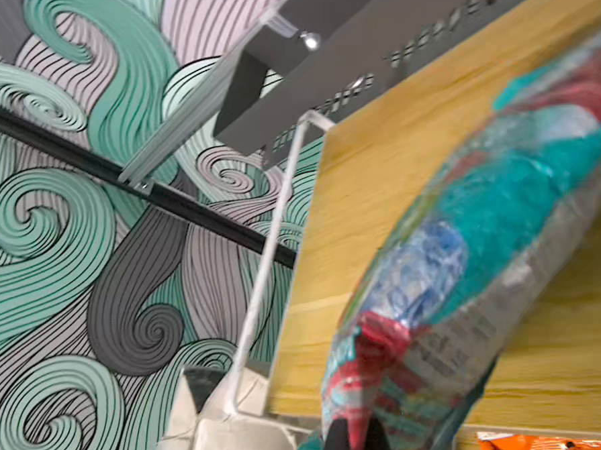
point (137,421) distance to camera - 835 millimeters.
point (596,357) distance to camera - 137 millimeters.
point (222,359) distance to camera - 941 millimeters.
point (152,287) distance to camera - 893 millimeters.
